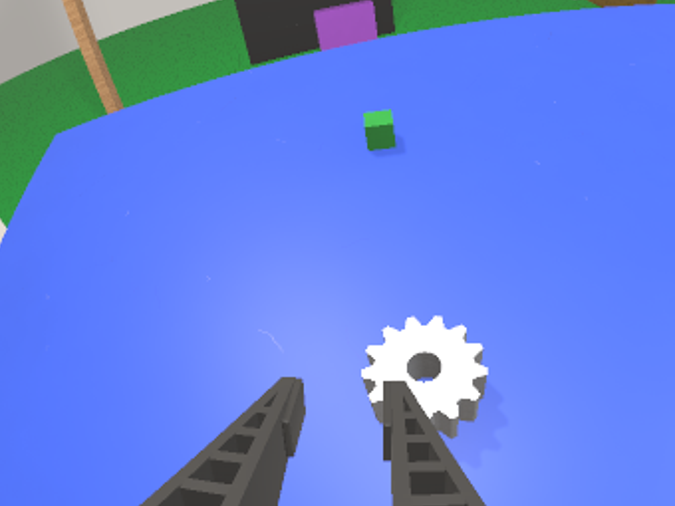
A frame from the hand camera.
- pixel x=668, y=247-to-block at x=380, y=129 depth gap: 0.096 m
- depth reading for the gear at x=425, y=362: 0.186 m
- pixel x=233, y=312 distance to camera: 0.243 m
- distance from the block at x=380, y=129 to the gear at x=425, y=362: 0.179 m
